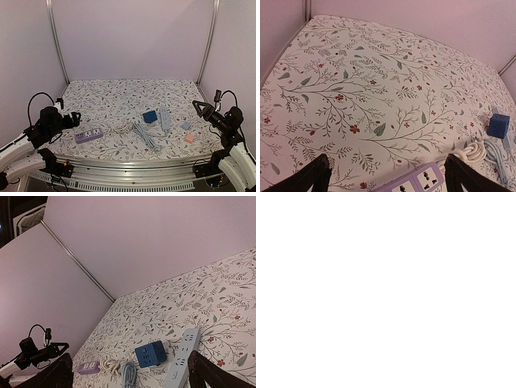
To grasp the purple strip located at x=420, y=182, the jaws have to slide right.
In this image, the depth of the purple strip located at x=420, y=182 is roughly 19 centimeters.
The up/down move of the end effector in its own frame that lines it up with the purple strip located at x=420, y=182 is 13 centimeters down.
